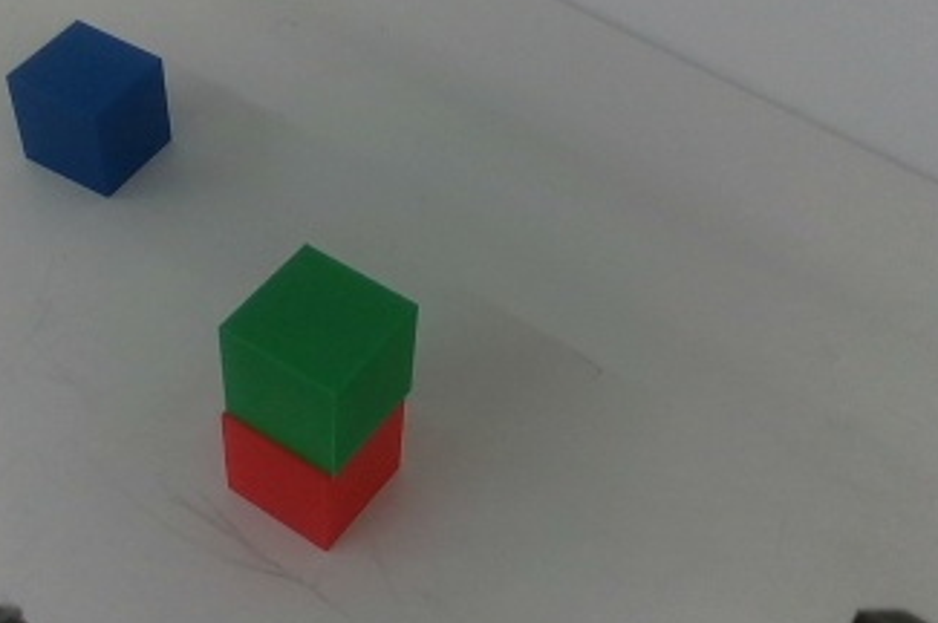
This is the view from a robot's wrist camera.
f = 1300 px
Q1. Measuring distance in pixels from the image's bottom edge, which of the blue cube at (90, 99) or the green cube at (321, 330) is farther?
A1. the blue cube

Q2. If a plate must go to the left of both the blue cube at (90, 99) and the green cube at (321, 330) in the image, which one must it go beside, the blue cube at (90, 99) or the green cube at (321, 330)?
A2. the blue cube

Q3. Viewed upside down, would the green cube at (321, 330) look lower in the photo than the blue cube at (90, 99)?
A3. no

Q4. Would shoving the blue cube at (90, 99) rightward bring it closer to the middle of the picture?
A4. yes

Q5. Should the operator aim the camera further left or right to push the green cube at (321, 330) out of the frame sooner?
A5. right

